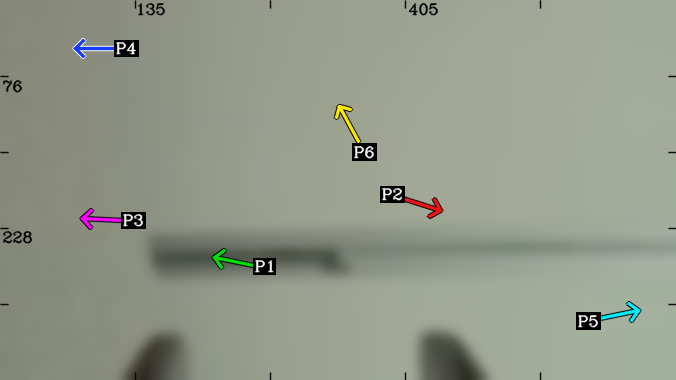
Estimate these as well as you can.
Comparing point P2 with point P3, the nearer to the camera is point P3.
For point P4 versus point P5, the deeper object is point P5.
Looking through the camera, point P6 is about 29 inches away.
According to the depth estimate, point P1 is 32 inches from the camera.
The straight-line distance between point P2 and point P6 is 7 inches.
